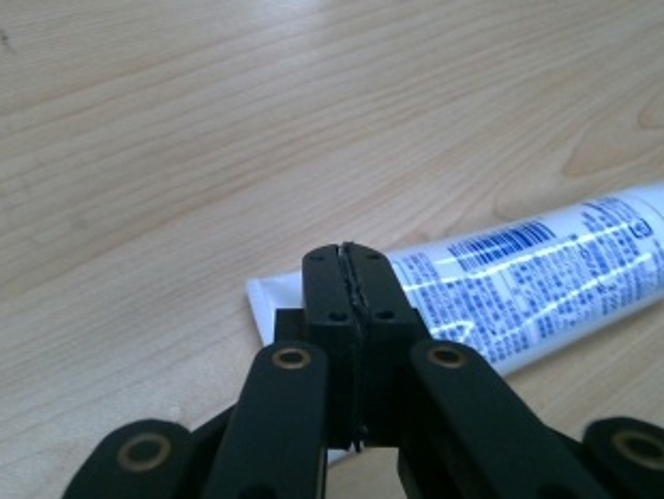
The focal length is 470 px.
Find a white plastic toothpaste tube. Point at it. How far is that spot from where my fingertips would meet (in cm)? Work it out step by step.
Where the fingertips would meet: pixel (331, 288), depth ≈ 11.4 cm
White plastic toothpaste tube: pixel (512, 288), depth ≈ 14.2 cm
Ahead = object depth - fingertip depth = 14.2 - 11.4 = 2.8 cm
Right of the fingertips ≈ 5.8 cm
Down from the fingertips ≈ 0.2 cm
Distance = √(ahead² + right² + down²) = √(2.8² + 5.8² + 0.2²) = 6.4 cm
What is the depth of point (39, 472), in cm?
13.2
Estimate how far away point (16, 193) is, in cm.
17.0
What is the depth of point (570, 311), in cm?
14.4
